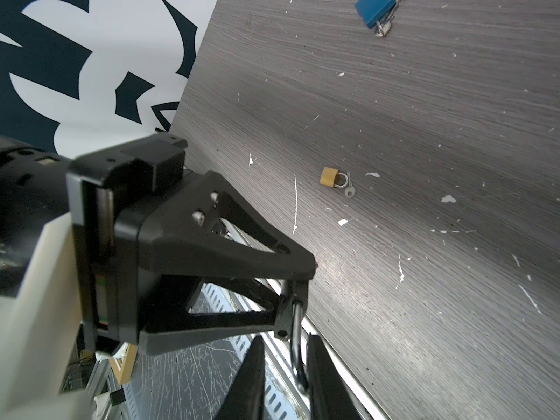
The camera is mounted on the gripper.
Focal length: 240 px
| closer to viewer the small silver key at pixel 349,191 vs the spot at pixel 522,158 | spot at pixel 522,158 |
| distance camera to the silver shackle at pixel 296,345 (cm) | 10 |
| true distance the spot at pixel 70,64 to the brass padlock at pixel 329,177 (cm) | 58 |
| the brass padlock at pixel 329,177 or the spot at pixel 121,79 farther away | spot at pixel 121,79 |
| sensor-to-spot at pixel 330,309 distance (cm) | 27 |
